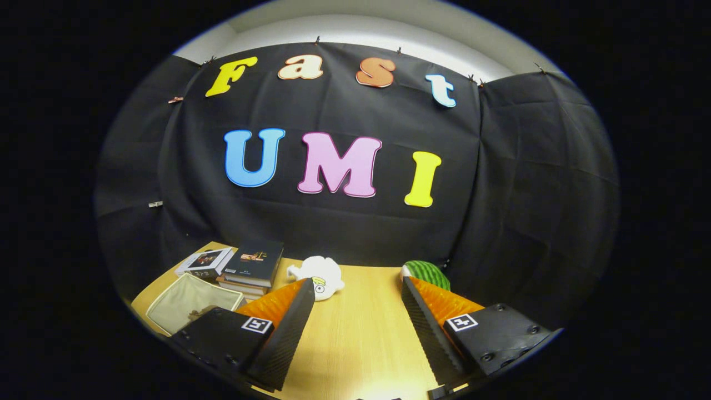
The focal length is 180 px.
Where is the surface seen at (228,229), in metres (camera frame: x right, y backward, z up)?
(-0.702, -0.784, -0.134)

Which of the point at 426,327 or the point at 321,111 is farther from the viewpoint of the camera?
the point at 321,111

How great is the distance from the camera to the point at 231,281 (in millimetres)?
417

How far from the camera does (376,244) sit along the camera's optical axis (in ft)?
3.025

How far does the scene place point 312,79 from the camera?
0.670 m

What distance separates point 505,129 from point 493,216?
57.4 cm

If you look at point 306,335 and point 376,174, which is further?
point 376,174

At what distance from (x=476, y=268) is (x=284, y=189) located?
111.3cm

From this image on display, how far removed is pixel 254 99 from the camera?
0.653m

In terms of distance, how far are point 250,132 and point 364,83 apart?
63.2 centimetres

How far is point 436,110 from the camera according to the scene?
79.3cm

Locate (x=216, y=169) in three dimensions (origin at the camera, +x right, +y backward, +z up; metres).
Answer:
(-0.743, -0.712, 0.226)

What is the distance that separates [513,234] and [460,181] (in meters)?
0.453

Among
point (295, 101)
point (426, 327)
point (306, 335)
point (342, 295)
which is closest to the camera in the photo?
point (426, 327)

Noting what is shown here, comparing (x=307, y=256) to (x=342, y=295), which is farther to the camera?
(x=307, y=256)

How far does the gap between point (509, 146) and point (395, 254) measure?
3.111 ft

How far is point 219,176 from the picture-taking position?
2.370ft

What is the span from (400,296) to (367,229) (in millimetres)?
415

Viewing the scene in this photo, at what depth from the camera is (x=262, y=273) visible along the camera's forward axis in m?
0.462

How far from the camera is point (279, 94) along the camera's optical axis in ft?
2.197

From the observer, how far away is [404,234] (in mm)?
933

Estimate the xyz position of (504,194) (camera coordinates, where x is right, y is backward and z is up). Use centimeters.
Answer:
(74.8, -72.6, 7.4)

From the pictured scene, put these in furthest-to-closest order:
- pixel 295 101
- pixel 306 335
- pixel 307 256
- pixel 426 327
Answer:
pixel 307 256, pixel 295 101, pixel 306 335, pixel 426 327
